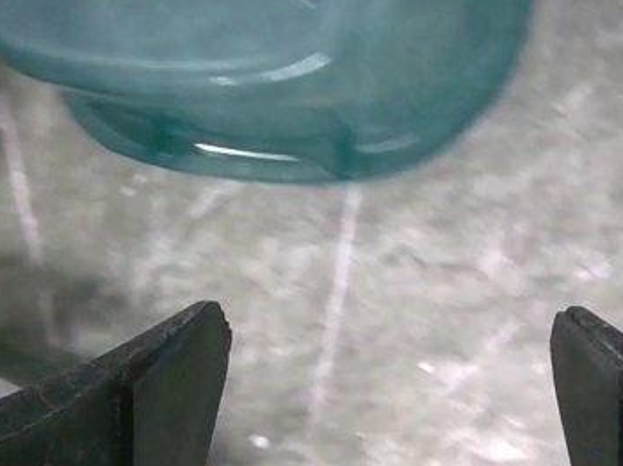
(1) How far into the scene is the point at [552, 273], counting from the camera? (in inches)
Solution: 11.3in or so.
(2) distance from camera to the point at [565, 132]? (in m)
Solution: About 0.280m.
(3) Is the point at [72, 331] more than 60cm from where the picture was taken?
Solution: No
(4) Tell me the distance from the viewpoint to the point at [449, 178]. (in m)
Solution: I'd estimate 0.304m.
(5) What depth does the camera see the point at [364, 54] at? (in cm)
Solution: 31.6cm or so.
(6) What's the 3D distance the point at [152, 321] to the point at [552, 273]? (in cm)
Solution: Roughly 20.7cm.
